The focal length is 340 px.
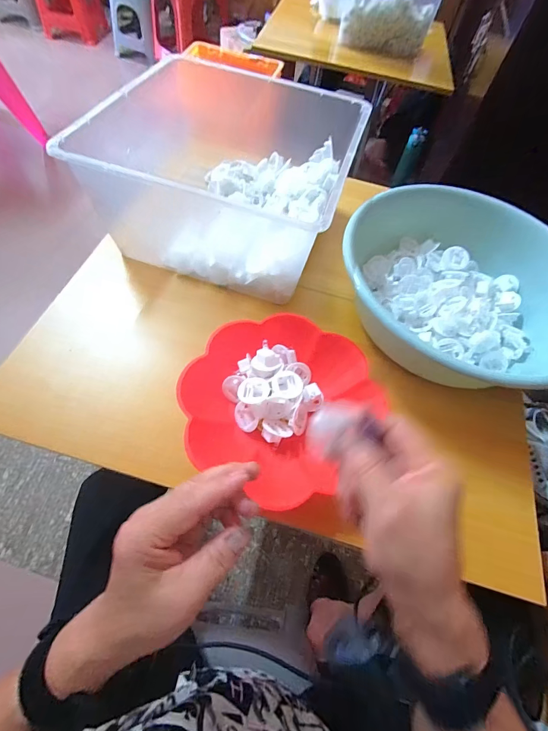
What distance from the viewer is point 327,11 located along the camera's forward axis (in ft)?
3.654

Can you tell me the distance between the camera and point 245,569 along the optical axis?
29.99 inches

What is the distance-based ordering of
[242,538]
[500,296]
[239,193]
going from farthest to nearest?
[239,193] → [500,296] → [242,538]

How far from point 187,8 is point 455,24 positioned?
128.4 centimetres

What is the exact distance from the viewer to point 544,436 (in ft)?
2.849

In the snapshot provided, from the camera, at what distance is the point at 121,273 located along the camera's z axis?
0.463 metres

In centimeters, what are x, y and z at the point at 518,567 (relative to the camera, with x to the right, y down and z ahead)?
(25.2, 20.8, 34.7)

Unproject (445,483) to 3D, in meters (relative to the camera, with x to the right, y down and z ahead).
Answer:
(0.102, 0.070, 0.200)

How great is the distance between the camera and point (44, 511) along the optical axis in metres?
0.777

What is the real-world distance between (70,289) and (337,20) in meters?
1.352

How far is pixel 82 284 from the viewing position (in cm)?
42.6

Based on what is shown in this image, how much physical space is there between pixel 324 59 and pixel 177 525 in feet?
5.084

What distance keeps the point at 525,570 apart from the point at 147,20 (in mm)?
2789

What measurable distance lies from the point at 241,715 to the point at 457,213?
2.049ft

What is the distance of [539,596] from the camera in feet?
1.060

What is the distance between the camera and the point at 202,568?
20.8 cm

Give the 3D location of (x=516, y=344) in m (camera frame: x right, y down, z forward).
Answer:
(0.310, -0.027, 0.431)

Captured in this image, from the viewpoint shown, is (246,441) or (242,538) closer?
(242,538)

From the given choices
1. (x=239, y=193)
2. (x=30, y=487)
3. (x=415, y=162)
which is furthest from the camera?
(x=415, y=162)

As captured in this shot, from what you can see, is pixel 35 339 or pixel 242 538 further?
pixel 35 339

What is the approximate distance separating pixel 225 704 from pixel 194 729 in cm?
4.0

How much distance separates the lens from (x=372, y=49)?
41.36 inches

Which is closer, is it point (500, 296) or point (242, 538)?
point (242, 538)
